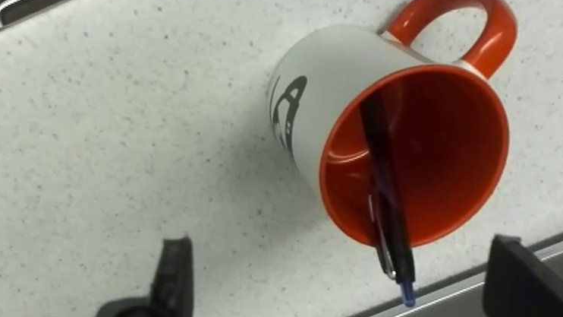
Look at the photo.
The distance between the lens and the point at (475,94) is 0.245 m.
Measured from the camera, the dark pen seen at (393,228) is 0.246 m away.
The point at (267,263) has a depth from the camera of 0.359 m.
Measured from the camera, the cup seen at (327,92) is 0.244 m away.
